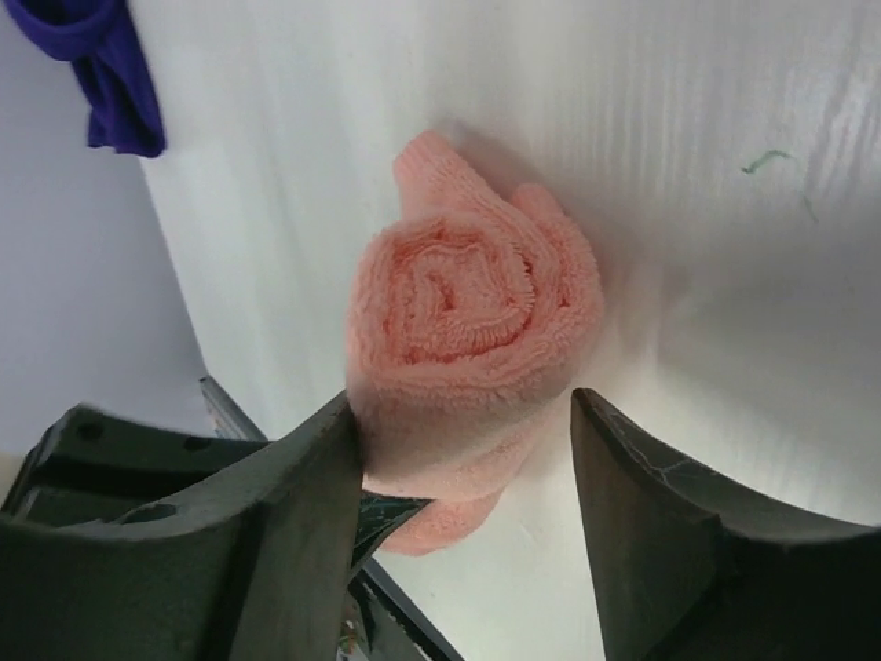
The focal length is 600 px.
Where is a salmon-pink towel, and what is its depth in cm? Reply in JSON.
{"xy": [475, 310], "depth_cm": 13.9}
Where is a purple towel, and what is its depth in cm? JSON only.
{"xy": [81, 30], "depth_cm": 40.9}
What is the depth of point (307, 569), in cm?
9.4
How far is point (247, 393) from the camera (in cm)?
54.4
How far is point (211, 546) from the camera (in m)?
0.06
